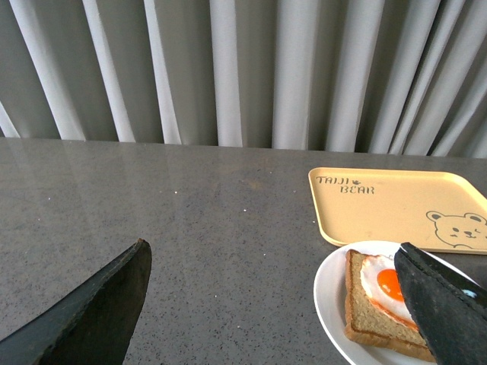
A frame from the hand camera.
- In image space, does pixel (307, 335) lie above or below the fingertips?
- Below
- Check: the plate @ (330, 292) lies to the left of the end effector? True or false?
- False
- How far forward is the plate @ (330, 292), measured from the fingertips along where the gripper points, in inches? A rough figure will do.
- 6 inches
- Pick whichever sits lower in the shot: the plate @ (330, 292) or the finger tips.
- The plate @ (330, 292)
